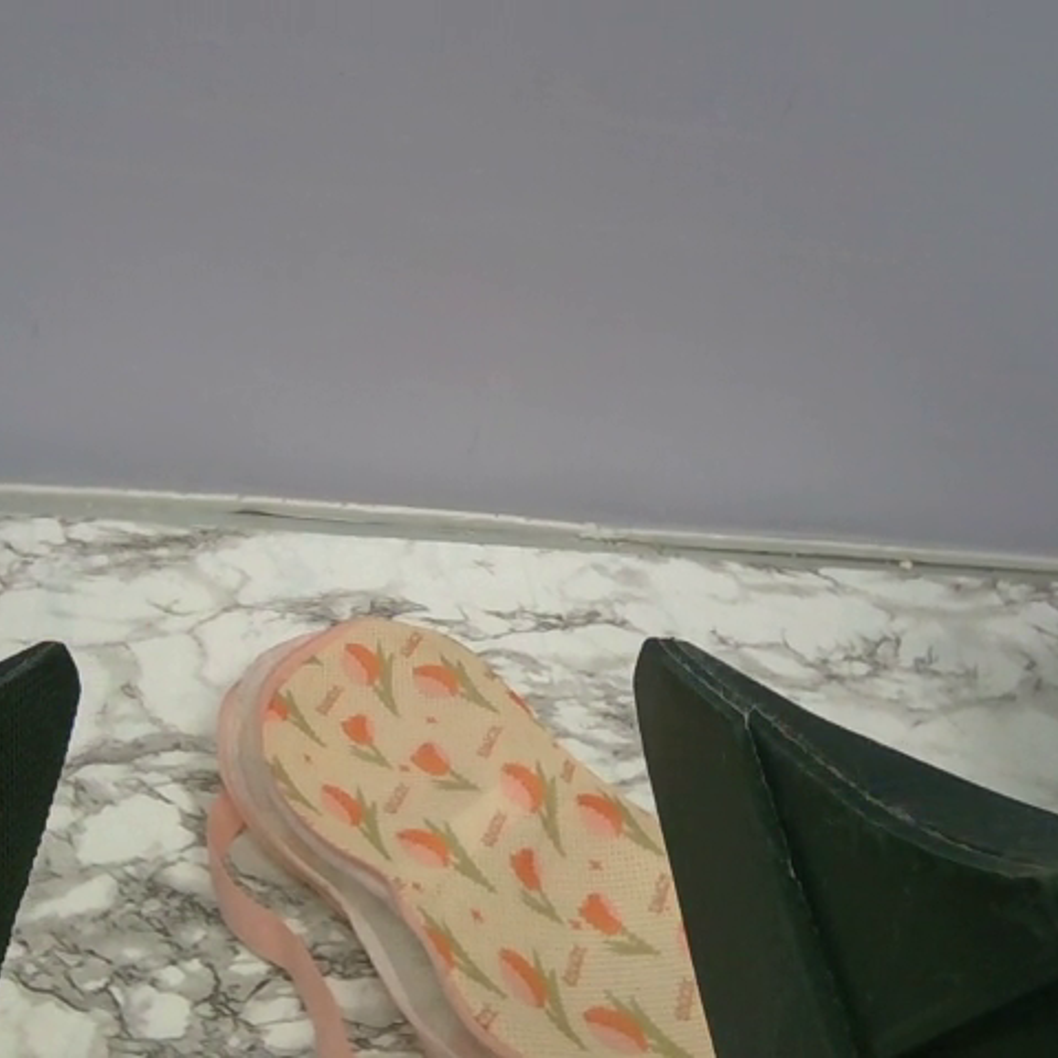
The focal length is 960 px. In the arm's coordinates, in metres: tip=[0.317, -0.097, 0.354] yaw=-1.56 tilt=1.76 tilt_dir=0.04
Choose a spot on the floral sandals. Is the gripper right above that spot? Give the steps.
Floral sandals: pixel (448, 816)
Where the gripper would land: below the image
Offset right in the image ≈ 0.082 m
Offset up in the image ≈ 0.189 m
Image right, in the arm's axes = (cos(yaw), sin(yaw)) = (cos(-1.56), sin(-1.56)) = (0.011, -1.000)
Image up, in the arm's axes = (-sin(yaw), cos(yaw)) = (1.000, 0.011)
Move = offset right × image right + offset up × image up = 0.082 × (0.011, -1.000) + 0.189 × (1.000, 0.011) = (0.190, -0.080) m
New position = tip + move = (0.317, -0.097) + (0.190, -0.080) = (0.507, -0.177) m
Distance to move = √(0.190² + (-0.080)²) = 0.206 m
Lined up (within 0.02 m)? 0.206 ≥ 0.02, so no
